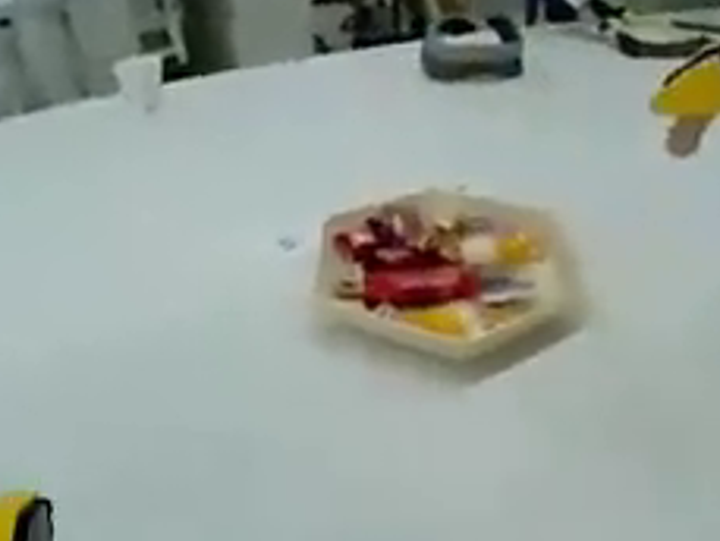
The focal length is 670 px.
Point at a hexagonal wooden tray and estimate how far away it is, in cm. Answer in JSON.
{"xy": [558, 309], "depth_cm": 45.2}
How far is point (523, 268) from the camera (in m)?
0.502
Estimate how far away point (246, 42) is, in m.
2.837
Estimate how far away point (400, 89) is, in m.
0.987
